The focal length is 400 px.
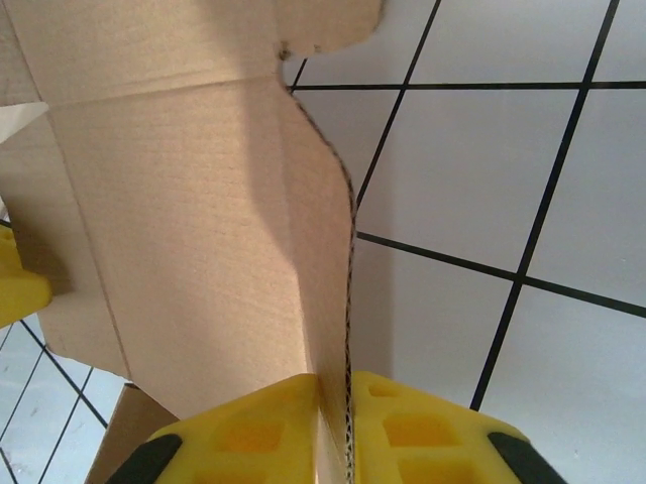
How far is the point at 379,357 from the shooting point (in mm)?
205

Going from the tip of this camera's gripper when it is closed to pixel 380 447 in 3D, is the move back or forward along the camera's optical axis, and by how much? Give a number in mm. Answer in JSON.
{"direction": "back", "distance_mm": 33}

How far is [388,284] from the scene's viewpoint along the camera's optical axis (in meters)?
0.215

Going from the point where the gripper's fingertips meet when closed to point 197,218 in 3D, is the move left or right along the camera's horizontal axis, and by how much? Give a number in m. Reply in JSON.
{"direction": "left", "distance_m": 0.043}

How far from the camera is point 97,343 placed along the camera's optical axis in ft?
0.707

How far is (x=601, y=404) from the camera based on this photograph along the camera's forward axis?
150mm

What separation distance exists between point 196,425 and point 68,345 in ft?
0.671

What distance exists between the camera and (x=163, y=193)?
139 millimetres

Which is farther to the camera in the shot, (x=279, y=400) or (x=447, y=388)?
(x=447, y=388)

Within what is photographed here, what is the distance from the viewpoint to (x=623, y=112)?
0.583 feet

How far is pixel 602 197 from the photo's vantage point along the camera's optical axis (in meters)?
0.172

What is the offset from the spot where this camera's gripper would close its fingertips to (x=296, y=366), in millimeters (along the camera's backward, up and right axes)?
(-31, -3, -10)

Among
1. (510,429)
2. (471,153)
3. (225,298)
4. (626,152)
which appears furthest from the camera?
(471,153)

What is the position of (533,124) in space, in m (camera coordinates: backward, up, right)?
(-0.198, 0.061, 0.106)

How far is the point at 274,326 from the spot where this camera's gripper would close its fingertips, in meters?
0.037

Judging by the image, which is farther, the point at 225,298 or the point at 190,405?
the point at 190,405

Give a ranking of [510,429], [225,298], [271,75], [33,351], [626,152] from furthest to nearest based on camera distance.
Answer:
[33,351] → [626,152] → [225,298] → [271,75] → [510,429]

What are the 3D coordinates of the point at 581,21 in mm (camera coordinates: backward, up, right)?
(-201, 114, 132)

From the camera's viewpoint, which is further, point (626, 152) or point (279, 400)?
point (626, 152)

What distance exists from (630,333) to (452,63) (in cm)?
17.1

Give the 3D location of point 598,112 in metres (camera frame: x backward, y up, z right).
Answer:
(-0.184, 0.062, 0.128)

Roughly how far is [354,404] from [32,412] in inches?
17.15

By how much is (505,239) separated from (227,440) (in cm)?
16.3

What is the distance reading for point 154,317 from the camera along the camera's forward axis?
6.82 inches

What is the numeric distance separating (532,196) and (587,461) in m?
0.112

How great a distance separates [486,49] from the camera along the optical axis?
0.227m
